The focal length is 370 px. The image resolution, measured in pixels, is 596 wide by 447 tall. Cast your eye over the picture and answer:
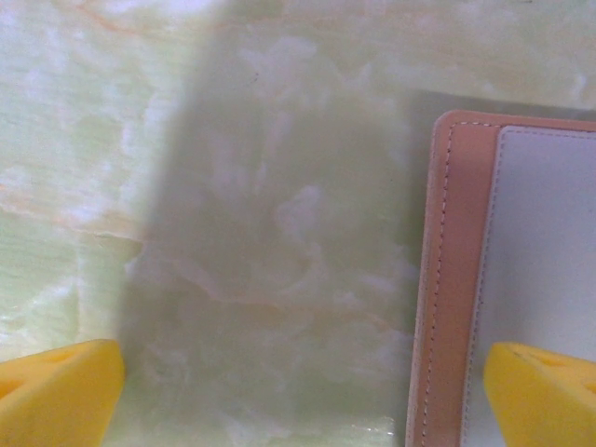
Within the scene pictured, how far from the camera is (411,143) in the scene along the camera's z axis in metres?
0.10

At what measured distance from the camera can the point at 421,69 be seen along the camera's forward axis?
9.7cm

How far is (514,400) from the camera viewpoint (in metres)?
0.08

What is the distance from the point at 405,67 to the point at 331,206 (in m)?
0.04

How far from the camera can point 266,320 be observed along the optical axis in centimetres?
9.7

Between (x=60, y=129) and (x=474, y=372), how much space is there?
0.12m

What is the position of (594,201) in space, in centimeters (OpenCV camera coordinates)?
(7.6, -0.6, 9.3)

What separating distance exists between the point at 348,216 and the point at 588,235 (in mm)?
63

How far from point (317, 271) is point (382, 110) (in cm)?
4.6

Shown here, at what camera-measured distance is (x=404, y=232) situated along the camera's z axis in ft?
0.32

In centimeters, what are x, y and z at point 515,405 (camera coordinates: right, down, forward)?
(4.8, 4.0, 8.0)

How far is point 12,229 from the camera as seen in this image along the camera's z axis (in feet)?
0.30

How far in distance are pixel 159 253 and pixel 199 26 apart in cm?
5.9

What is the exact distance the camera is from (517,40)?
3.86 inches

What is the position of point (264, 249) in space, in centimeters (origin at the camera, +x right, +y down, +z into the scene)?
(-0.9, 0.7, 9.6)

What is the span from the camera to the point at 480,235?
0.314ft

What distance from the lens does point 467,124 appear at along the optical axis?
8.9cm
